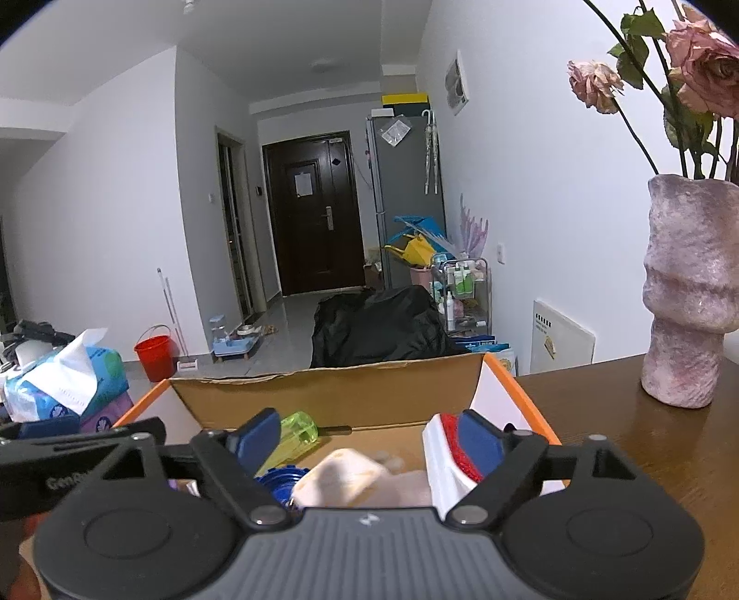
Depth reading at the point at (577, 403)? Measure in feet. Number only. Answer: 1.0
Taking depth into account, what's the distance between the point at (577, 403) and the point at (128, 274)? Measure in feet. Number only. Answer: 9.7
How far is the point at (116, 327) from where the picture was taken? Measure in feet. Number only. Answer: 7.8
